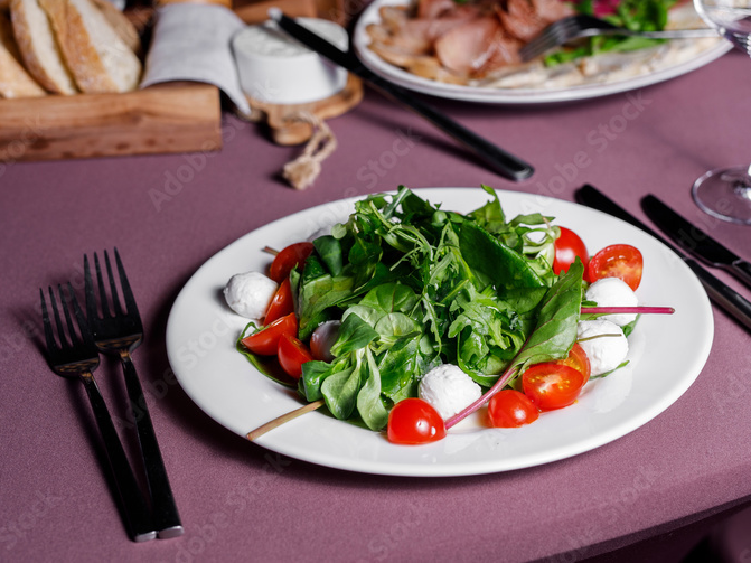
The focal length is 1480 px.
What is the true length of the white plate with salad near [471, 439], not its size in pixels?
around 24.5cm
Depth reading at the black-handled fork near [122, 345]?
around 72.7cm
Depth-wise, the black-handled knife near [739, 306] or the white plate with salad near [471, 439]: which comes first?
the white plate with salad
